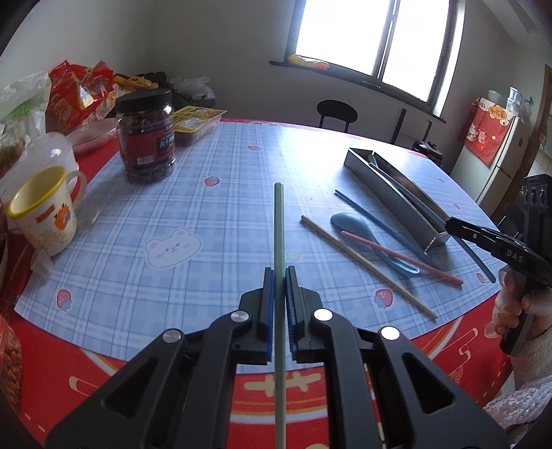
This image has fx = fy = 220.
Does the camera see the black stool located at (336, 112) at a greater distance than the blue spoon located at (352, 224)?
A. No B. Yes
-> B
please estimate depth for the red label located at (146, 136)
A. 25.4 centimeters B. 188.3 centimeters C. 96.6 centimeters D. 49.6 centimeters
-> A
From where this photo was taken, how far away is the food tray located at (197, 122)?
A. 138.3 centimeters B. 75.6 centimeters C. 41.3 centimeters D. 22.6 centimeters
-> C
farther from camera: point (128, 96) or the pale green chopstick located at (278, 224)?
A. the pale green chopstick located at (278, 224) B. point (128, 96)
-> B
